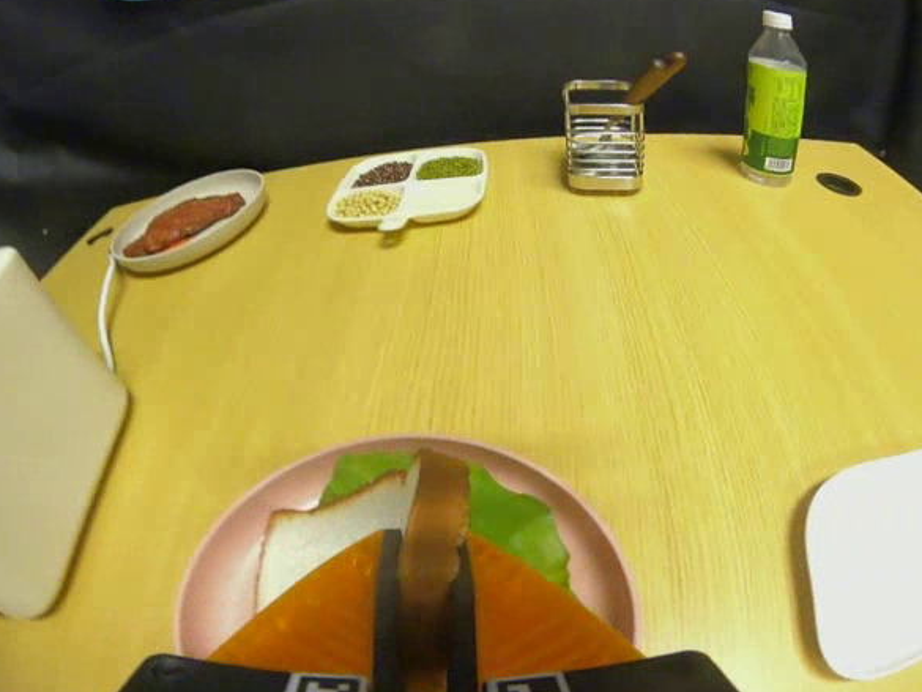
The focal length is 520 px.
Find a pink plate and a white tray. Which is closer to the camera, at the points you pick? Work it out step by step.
Pink plate: pixel (221, 579), depth: about 18.7 cm
White tray: pixel (438, 200), depth: about 45.1 cm
Comparison: 18.7 < 45.1
Closer to the camera: pink plate
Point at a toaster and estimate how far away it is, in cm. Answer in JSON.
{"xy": [3, 398], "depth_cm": 19.3}
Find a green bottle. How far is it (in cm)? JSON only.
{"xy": [774, 98], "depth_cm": 36.2}
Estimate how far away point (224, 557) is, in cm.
19.3
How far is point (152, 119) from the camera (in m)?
0.605
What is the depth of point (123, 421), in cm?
30.2
